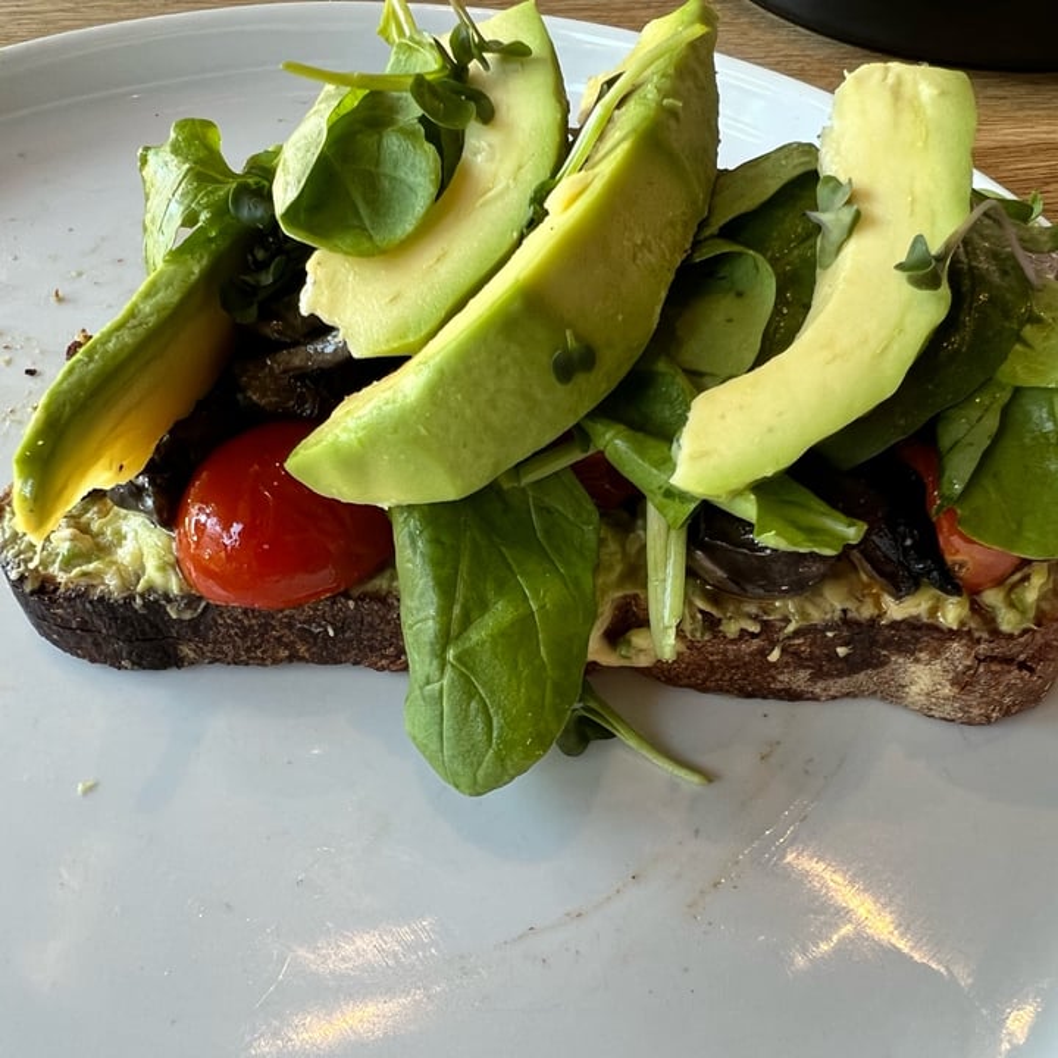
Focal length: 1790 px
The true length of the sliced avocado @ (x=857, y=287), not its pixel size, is 65 mm.
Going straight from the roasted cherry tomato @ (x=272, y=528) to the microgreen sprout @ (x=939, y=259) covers 106 mm.
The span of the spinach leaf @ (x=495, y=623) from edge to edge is 28 mm.
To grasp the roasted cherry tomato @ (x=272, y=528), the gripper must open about 30 mm.
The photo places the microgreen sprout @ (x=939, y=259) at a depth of 239 mm.
